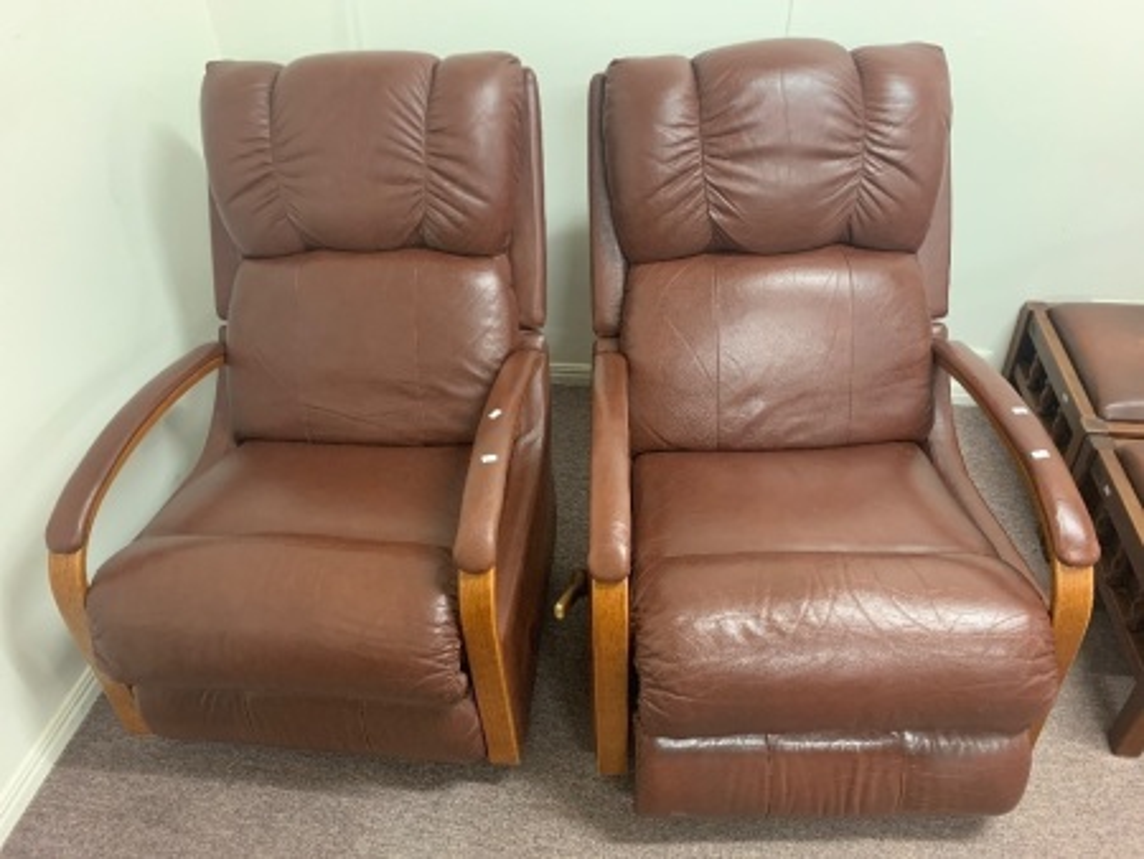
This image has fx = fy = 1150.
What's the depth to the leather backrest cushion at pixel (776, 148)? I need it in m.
It's about 1.794 meters away.

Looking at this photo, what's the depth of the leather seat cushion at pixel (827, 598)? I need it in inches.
About 59.5 inches.

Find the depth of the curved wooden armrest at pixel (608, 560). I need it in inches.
I'd say 59.0 inches.

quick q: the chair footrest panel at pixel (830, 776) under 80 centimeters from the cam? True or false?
False

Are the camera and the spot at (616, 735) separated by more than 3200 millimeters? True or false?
False

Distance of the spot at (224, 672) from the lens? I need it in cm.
Approximately 157.6 centimeters.

